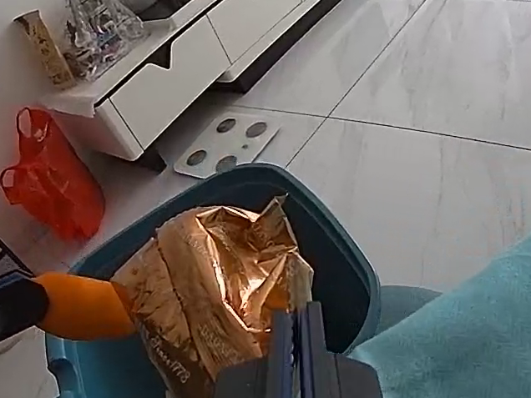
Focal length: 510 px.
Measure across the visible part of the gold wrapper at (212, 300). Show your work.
Physical size ≈ 5.9 cm
Endpoints: (141, 335), (302, 258)
Size in pixels = √((302 - 141)² + (335 - 258)²) = 178 px
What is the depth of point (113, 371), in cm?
31.6
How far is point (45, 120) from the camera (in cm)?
146.9
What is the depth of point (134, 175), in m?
1.66
